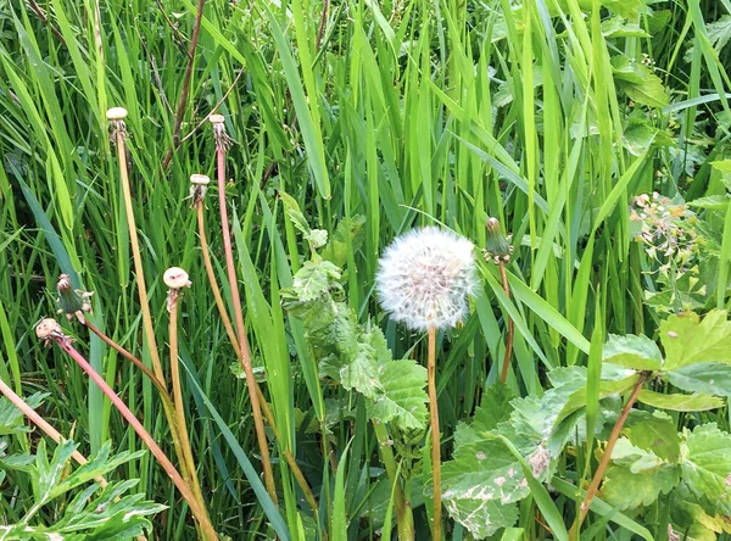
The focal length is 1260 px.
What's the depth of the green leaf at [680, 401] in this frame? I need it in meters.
Roughly 0.542 m
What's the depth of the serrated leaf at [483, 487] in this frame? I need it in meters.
Roughly 0.583 m
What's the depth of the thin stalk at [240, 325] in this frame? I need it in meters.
Roughly 0.603 m
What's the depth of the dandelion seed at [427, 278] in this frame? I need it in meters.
Roughly 0.585 m
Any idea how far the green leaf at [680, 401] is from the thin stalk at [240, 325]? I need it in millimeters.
Roughly 206 mm
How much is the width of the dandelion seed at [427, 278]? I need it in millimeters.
Roughly 47 mm
